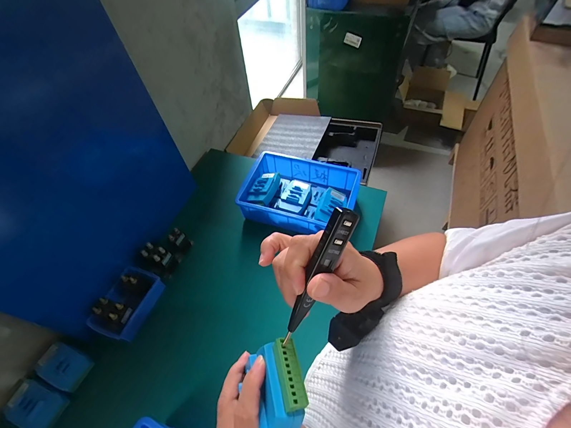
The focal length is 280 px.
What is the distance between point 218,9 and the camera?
905 mm

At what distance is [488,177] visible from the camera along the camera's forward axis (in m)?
1.296

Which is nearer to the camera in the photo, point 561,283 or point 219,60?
point 561,283

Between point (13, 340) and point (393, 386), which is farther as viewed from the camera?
point (13, 340)

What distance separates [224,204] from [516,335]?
0.721m

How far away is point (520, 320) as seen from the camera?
0.192 m

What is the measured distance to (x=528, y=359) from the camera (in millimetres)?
178

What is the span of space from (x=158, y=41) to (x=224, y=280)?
25.42 inches

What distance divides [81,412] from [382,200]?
864 mm

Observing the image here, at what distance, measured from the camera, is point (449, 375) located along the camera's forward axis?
0.203m

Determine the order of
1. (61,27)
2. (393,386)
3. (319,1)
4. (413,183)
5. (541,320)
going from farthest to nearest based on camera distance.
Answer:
1. (413,183)
2. (319,1)
3. (61,27)
4. (393,386)
5. (541,320)

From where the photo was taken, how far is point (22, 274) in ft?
2.831

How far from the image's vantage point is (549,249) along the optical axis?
0.712 feet

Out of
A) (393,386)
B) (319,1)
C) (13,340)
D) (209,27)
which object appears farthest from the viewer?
(319,1)

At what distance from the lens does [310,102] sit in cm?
131.6

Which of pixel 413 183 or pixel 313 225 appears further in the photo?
pixel 413 183

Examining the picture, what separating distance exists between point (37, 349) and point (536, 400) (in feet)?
2.702

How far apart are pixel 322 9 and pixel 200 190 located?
1195mm

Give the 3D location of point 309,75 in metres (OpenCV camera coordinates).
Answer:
(0.175, -1.004, 2.041)

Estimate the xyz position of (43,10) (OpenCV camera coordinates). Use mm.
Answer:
(-538, -452, 627)

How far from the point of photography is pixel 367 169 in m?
1.092

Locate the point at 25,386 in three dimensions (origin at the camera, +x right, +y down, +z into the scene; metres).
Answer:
(-0.511, 0.340, 0.554)

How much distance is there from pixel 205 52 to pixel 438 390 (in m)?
1.011
